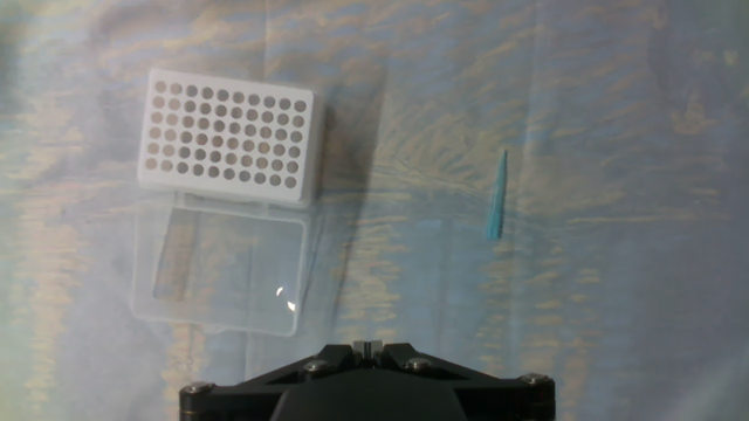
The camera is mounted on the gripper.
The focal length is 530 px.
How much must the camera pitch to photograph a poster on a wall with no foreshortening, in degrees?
88 deg

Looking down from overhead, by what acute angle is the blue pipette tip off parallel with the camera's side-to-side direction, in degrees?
83 deg

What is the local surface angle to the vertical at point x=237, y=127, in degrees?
88 deg

